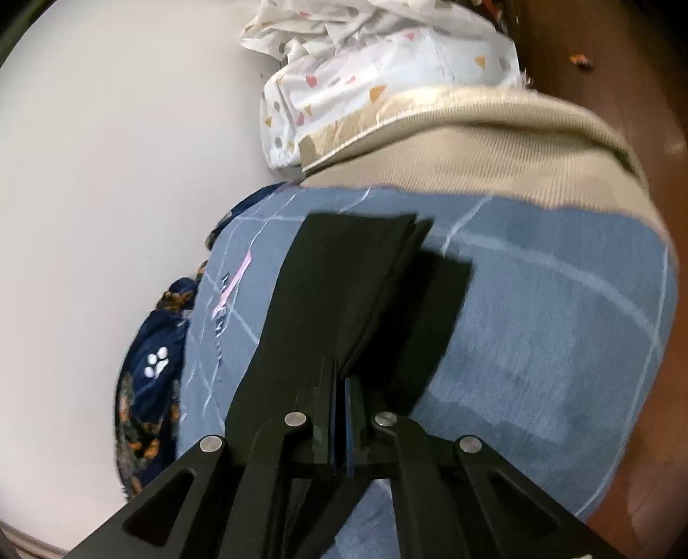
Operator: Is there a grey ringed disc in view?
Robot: no
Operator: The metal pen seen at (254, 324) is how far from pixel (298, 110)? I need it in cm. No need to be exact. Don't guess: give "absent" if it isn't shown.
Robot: absent
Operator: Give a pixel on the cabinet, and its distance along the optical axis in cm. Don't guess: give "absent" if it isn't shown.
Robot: absent
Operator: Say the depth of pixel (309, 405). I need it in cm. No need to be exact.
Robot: 9
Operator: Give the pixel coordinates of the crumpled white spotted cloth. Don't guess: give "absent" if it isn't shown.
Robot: (366, 58)
